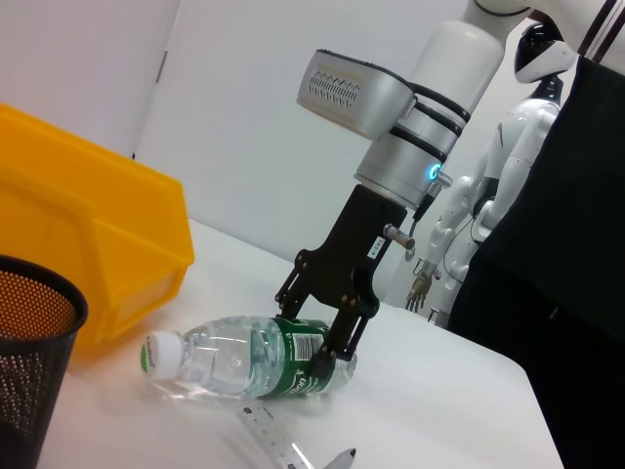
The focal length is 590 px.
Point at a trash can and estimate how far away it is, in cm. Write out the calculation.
Position in the image: (42, 307)
Edge pixels: (43, 268), (43, 442)
Span in pixels = 442 - 268 = 174 px
Actual span ~ 8.8 cm
Depth = focal length * actual span / span in pixels = 590 * 8.8 / 174 = 29.8 cm
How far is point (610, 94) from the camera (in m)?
0.85
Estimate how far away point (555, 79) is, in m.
1.94
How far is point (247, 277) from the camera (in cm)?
70.5
